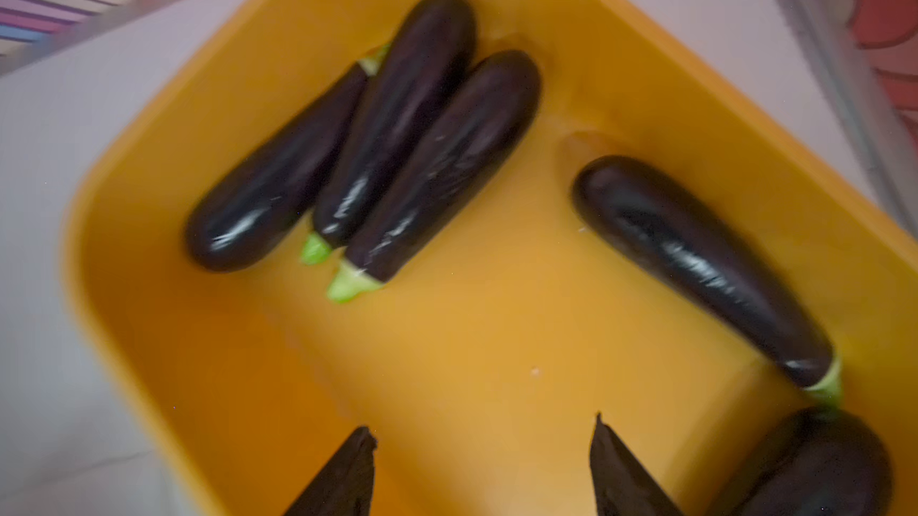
1. What planar nudge makes the fingers point straight at the dark purple eggplant @ (646,216)?
Right: 0.073 m and up: 0.024 m.
2. What's the left-right separation from the fingertips to the yellow tray @ (518,333)?
Right: 0.017 m.
3. How far does the camera sit from the dark purple eggplant @ (646,216)?
Roughly 0.164 m.
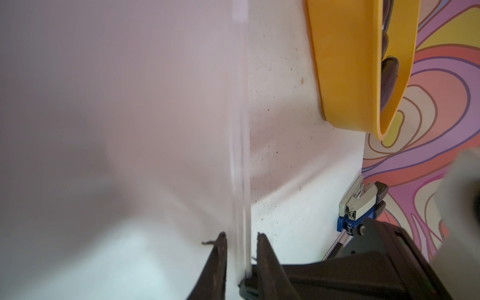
4. What planar nudge makes the fingers point straight at the yellow tray @ (345,22)?
Right: 0.104 m and up: 0.117 m.
5. How far does the camera sit from the yellow tray @ (345,22)?
Roughly 0.166 m.
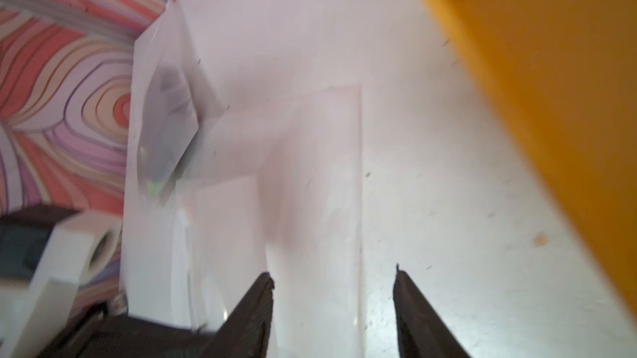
6. What planar nudge makes the fingers point straight at the yellow tray @ (568,29)?
Right: 0.136 m and up: 0.082 m.
7. How far does the camera sit from the yellow tray @ (568,29)?
Roughly 0.142 m.
